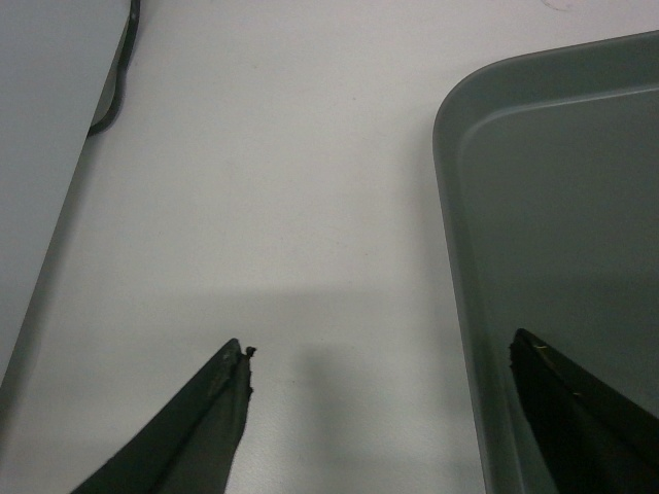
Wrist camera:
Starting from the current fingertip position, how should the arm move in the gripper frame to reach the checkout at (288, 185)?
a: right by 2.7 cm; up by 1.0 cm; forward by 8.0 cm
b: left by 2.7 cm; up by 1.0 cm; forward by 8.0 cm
b
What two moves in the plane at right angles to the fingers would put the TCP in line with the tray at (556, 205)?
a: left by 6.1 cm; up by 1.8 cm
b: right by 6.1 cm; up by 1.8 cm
b
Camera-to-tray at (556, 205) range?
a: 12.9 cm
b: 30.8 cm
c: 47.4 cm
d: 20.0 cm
a
